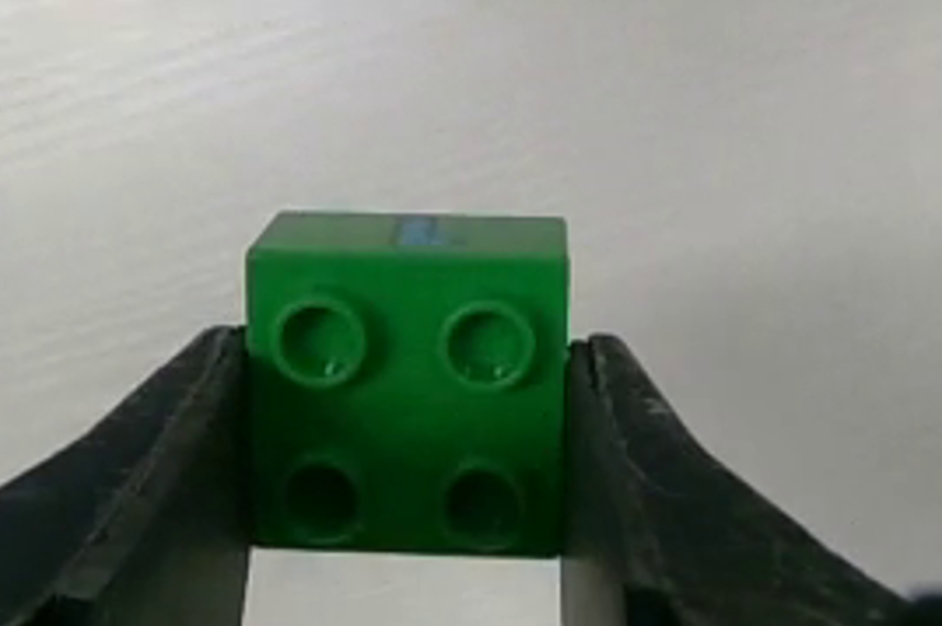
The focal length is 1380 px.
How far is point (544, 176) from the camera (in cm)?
25.9
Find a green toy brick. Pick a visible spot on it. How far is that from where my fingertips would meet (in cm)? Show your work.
Where the fingertips would meet: pixel (393, 366), depth ≈ 14.9 cm
Green toy brick: pixel (407, 337), depth ≈ 13.4 cm
Forward = object depth - fingertip depth = 13.4 - 14.9 = -1.5 cm
Right of the fingertips ≈ 0.2 cm
Down from the fingertips ≈ -0.5 cm
Straight-line distance = sqrt(forward^2 + right^2 + down^2) = sqrt((-1.5)^2 + 0.2^2 + (-0.5)^2) = 1.6 cm
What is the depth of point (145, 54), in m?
0.268
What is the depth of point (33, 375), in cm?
27.7
